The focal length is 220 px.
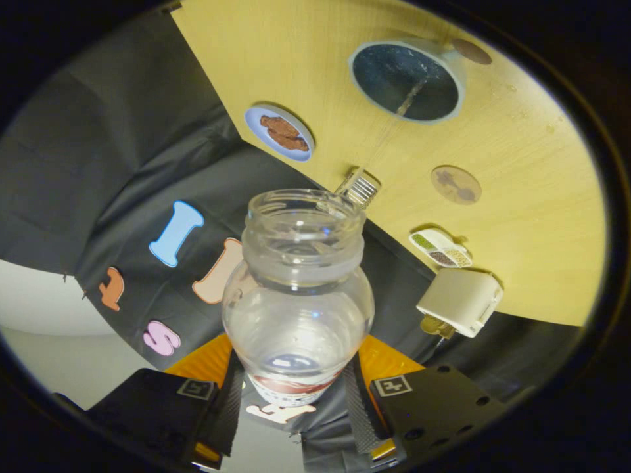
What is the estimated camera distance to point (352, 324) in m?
0.082

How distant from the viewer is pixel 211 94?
2.217 ft

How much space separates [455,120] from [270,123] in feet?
1.326

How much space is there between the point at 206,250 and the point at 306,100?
695mm

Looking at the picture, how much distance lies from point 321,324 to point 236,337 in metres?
0.039

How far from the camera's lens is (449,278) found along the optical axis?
0.482 metres

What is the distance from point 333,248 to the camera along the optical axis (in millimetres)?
72

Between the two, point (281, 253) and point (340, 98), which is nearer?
point (281, 253)

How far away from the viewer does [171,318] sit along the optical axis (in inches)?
28.69

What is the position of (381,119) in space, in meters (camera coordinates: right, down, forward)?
(0.103, -0.200, 0.268)

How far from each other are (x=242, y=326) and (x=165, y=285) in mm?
925

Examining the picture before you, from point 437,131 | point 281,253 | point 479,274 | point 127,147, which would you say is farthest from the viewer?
point 127,147

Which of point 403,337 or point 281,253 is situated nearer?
point 281,253

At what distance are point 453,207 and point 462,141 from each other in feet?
0.559

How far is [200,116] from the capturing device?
0.738m

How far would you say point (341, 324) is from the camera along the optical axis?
0.261ft

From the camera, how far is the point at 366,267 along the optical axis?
778 mm

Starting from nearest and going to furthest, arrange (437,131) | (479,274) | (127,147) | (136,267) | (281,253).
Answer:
(281,253), (437,131), (479,274), (127,147), (136,267)

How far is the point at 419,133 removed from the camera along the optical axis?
243 mm

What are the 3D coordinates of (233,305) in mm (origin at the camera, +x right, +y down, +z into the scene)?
(-35, 34, 83)

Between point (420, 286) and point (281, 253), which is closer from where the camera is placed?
point (281, 253)

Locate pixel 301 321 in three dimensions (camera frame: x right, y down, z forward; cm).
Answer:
(-0.5, 3.7, 7.6)

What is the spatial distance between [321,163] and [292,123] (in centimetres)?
18.5
